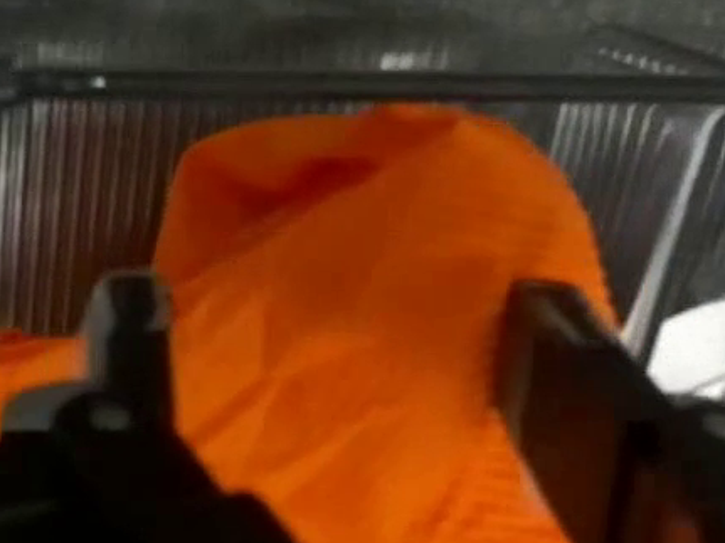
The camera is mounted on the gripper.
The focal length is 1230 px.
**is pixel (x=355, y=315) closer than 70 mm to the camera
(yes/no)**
no

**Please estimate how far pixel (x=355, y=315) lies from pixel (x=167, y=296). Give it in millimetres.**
27 mm

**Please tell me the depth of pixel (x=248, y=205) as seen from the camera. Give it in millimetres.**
180 mm

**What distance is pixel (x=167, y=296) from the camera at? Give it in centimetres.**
15.6 cm

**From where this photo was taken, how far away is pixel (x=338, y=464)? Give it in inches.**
6.6 in

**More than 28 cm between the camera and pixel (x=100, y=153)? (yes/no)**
no

